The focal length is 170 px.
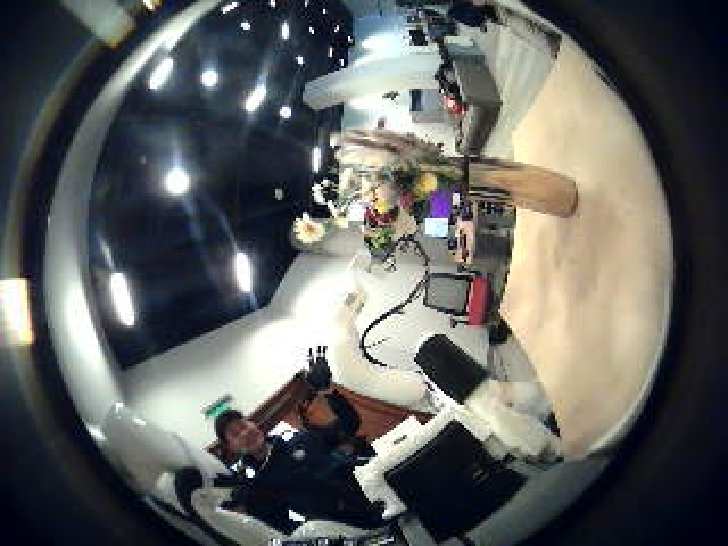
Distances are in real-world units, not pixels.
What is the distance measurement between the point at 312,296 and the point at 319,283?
287 millimetres

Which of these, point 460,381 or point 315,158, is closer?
point 460,381

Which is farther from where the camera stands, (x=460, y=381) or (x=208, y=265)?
(x=208, y=265)

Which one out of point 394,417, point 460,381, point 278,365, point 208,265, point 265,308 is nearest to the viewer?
point 460,381

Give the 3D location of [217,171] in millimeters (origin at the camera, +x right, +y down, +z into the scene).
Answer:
(-2156, -1483, 1913)

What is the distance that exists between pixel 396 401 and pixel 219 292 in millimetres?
3084

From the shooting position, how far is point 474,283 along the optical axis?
1.63 meters

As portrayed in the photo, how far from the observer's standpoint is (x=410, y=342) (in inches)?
77.49

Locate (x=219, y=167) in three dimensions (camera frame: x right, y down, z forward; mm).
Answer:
(-2135, -1562, 1918)

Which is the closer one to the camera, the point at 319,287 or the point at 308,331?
the point at 308,331

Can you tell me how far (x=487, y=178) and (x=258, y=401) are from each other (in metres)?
2.11

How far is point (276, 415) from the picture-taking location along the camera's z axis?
3.589 feet

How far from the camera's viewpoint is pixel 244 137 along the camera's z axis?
2.08 m

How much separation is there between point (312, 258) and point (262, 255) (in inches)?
39.38

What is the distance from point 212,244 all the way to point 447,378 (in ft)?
10.20

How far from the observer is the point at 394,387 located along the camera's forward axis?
1.247 feet

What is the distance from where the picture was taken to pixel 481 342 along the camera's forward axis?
1769 millimetres

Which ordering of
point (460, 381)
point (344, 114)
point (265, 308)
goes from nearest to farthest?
point (460, 381), point (265, 308), point (344, 114)

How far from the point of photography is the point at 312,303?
2.71m

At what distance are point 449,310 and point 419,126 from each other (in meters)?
4.30

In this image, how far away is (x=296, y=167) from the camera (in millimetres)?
3356

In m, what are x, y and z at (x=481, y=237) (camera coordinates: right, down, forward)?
(1.667, -0.426, 2.026)

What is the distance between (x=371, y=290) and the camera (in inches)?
98.18
